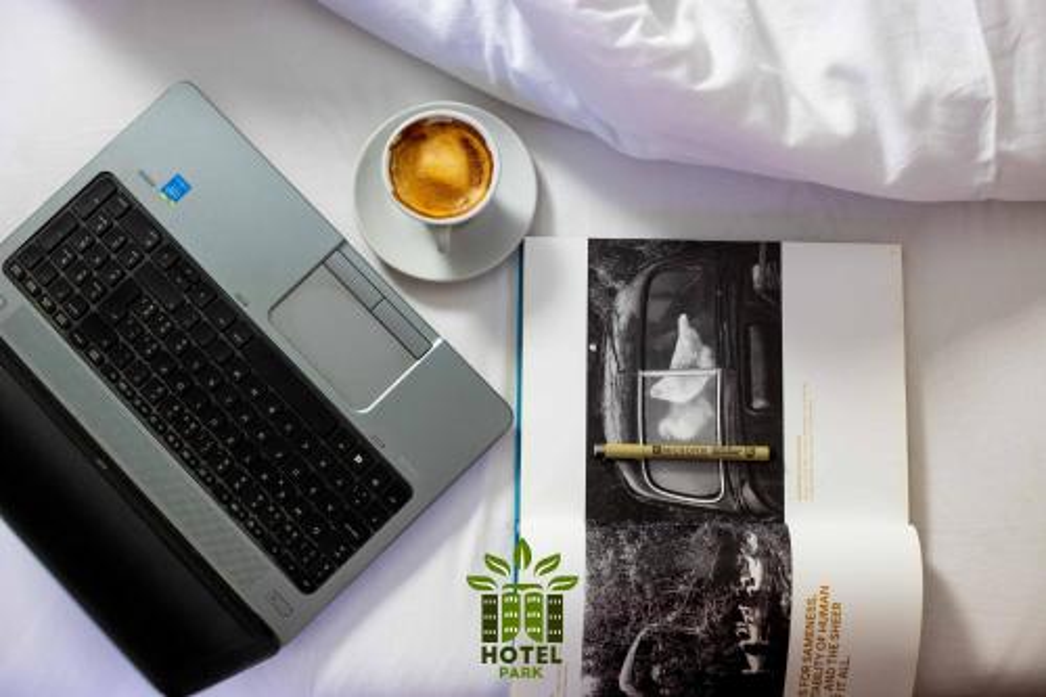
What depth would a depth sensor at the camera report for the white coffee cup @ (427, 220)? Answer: Approximately 111 centimeters
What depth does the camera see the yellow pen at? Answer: Approximately 116 centimeters
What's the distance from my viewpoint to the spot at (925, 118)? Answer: Approximately 114 centimeters
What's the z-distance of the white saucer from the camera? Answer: Approximately 117 centimeters
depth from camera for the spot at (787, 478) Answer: Approximately 117 centimeters
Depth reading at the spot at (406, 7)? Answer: Approximately 115 centimeters
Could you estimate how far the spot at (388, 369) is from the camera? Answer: Approximately 116 centimeters
